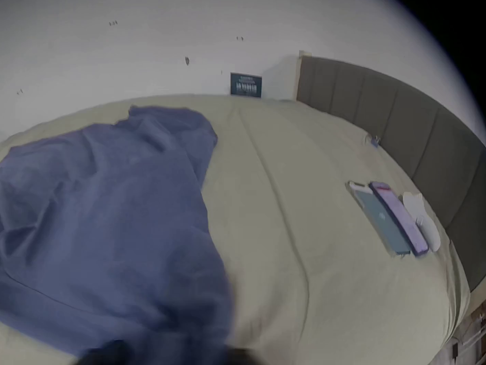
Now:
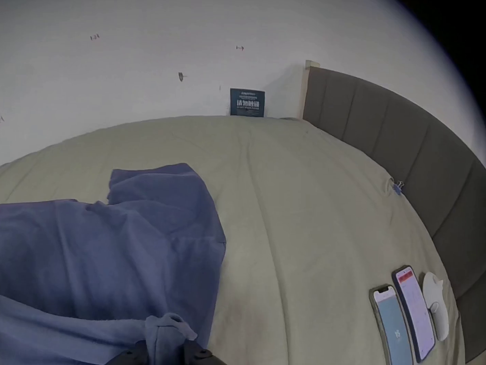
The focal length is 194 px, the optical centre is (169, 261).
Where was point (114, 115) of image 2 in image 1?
[126, 92]
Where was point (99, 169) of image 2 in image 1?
[116, 116]
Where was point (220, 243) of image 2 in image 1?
[212, 135]
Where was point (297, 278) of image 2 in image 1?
[275, 157]
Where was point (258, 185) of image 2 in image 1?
[245, 120]
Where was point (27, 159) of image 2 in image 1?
[44, 123]
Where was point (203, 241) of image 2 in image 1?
[199, 132]
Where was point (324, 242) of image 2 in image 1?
[298, 148]
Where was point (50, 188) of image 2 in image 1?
[72, 129]
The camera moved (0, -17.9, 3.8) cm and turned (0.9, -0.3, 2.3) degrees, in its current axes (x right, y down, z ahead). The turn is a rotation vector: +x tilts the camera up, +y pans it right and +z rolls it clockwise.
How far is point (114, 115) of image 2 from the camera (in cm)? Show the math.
In image 1: (126, 92)
Lens distortion: too large to triangulate
Estimated depth ≈ 72.0 cm
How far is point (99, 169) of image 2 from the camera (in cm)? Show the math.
In image 1: (116, 116)
Lens distortion: too large to triangulate
Estimated depth ≈ 40.5 cm
